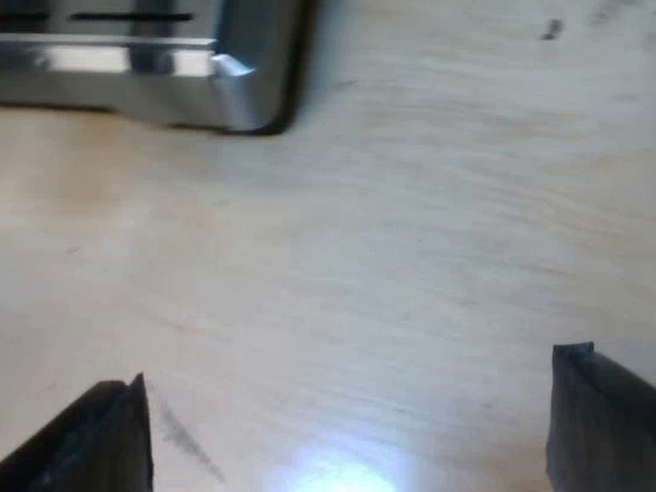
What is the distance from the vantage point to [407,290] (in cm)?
34.9

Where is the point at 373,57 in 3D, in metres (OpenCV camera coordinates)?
(0.025, -0.101, 0.393)

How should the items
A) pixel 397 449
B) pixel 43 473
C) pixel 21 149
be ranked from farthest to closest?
pixel 21 149 > pixel 397 449 > pixel 43 473

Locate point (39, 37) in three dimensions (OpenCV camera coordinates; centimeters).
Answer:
(-14.4, -10.5, 36.9)

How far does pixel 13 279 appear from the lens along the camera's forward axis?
39.4cm

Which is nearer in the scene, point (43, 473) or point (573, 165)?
point (43, 473)

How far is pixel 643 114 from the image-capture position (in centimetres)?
35.4

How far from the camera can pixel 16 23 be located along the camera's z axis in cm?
37.5

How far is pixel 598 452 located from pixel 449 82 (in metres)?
0.309

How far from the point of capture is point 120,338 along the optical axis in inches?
14.61

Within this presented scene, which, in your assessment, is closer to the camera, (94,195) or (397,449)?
(397,449)

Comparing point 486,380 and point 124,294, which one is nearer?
point 486,380

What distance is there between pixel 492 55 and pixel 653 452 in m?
0.329

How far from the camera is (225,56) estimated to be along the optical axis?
0.347 m

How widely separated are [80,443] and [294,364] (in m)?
0.266

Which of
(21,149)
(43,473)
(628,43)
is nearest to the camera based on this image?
(43,473)

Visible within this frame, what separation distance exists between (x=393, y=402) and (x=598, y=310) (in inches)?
3.98

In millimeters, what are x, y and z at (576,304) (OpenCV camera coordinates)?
(113, 27, 331)

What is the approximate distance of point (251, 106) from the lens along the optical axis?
363 mm

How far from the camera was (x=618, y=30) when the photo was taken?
1.214 feet

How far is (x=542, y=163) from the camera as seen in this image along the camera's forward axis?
14.01 inches

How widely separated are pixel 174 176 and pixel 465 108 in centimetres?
15.8

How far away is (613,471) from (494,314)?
25.2cm
